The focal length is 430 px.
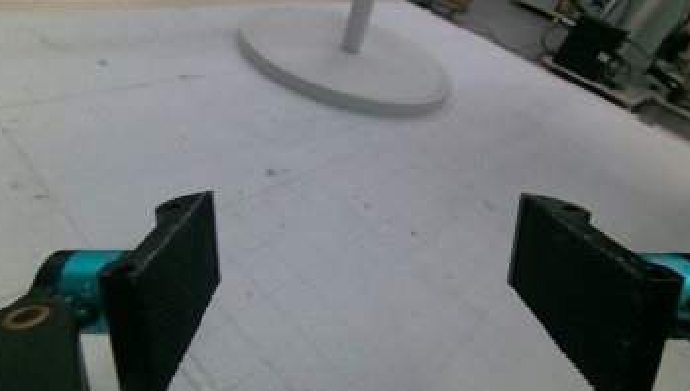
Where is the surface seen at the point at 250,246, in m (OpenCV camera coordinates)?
(-0.045, 0.024, 0.203)

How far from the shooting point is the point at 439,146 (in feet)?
1.11

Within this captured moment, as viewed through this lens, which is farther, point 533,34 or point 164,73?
point 533,34

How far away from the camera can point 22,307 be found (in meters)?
0.06

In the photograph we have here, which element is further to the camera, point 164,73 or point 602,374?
point 164,73

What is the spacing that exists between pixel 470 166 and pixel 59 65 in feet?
0.97

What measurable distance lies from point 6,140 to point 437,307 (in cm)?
23.2

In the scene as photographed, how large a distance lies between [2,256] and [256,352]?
0.11m

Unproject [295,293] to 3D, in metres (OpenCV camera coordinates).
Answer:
(-0.022, 0.044, 0.189)

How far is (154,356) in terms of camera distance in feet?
0.22

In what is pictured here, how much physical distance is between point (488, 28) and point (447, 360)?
122.64 inches

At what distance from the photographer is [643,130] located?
1.698 feet

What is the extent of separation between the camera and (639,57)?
2.94 m

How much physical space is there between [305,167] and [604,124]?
396mm

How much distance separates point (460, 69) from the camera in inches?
19.56

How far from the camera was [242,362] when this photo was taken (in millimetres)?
158

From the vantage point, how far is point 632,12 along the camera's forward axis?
2993 mm

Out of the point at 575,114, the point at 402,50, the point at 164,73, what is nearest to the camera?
the point at 164,73

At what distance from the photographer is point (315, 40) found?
0.41 m

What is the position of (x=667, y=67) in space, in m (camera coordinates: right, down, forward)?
(2.231, -0.886, 3.057)

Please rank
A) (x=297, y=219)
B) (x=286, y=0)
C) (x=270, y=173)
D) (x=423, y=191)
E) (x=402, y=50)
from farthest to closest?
(x=286, y=0) > (x=402, y=50) > (x=423, y=191) > (x=270, y=173) > (x=297, y=219)

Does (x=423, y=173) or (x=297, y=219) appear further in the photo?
(x=423, y=173)
